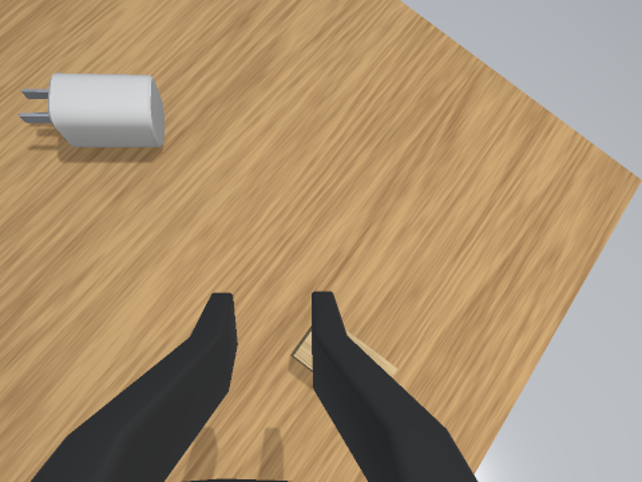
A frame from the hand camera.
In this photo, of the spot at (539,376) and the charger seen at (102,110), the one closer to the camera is the charger seen at (102,110).
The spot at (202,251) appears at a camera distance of 227 mm.
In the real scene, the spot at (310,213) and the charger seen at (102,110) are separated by 113 mm, point to point.
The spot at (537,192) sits 265 mm from the camera.
